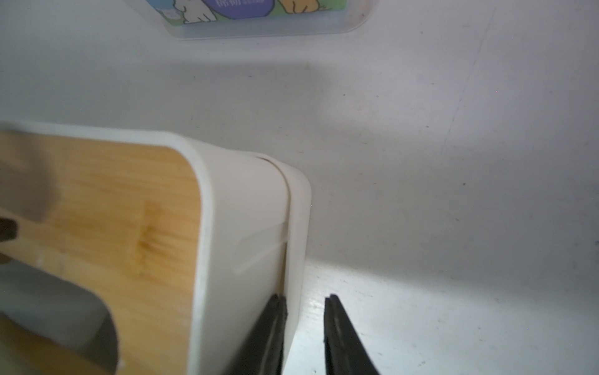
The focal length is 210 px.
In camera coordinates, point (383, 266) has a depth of 13.9 centimetres.
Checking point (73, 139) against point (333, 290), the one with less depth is point (73, 139).
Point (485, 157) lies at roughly 12.9 centimetres from the camera.
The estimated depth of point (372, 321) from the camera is 14.1 centimetres.
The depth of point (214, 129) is 15.9 centimetres.
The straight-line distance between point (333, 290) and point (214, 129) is 13.9 centimetres.
